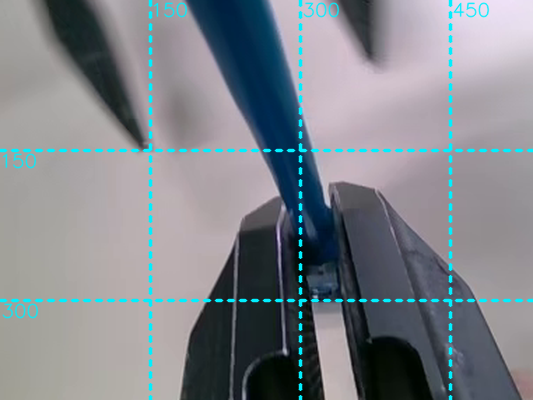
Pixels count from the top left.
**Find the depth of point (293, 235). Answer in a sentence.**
Point (293, 235) has a depth from the camera of 3.4 inches.

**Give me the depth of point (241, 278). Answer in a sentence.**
The picture puts point (241, 278) at a depth of 3.0 inches.

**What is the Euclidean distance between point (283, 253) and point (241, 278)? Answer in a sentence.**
The distance separating point (283, 253) and point (241, 278) is roughly 0.3 inches.

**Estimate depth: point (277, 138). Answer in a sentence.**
The estimated depth of point (277, 138) from the camera is 2.6 inches.

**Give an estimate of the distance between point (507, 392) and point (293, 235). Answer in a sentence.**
A straight line from point (507, 392) to point (293, 235) would be 1.5 inches long.

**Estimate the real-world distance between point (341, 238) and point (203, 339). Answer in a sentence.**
The distance separating point (341, 238) and point (203, 339) is roughly 1.0 inches.

